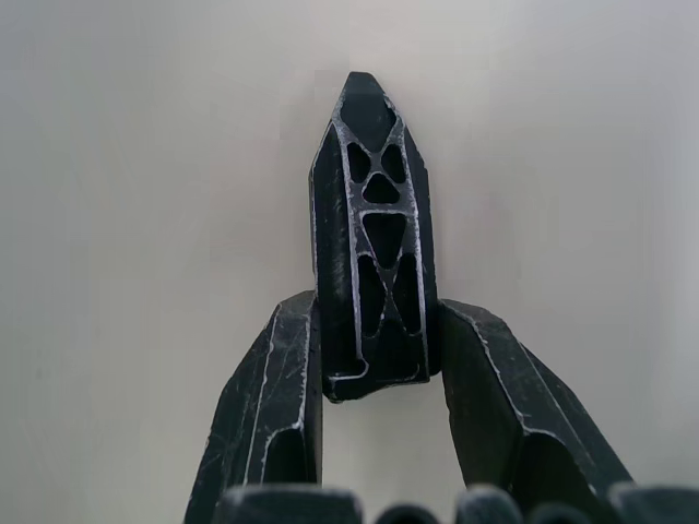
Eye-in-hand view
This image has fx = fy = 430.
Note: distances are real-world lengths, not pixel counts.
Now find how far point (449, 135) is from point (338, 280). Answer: 5.2 centimeters
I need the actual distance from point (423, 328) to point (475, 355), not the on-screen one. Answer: 1.7 centimeters
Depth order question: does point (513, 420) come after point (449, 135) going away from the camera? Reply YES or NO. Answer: NO
